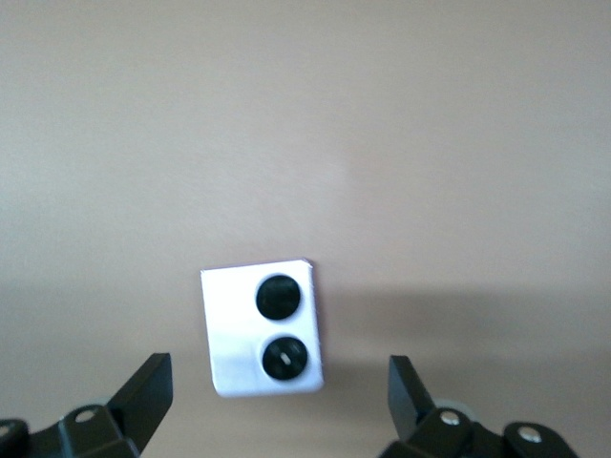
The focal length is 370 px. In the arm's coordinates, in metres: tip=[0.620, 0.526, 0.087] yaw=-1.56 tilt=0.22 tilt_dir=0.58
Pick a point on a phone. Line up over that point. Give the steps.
Phone: at (263, 329)
Going straight down, the gripper lands at: (304, 330)
Error right in the image ≈ -0.028 m
Error up in the image ≈ 0.000 m
Image right, in the arm's axes = (cos(yaw), sin(yaw)) = (cos(-1.56), sin(-1.56)) = (0.011, -1.000)
Image up, in the arm's axes = (-sin(yaw), cos(yaw)) = (1.000, 0.011)
Move = error right × image right + error up × image up = -0.028 × (0.011, -1.000) + 0.000 × (1.000, 0.011) = (0.000, 0.028) m
Target = tip + move = (0.620, 0.526) + (0.000, 0.028) = (0.620, 0.554) m
Distance to move = √(0.000² + 0.028²) = 0.028 m
Lined up before the move (within 0.02 m)? 0.028 ≥ 0.02, so no
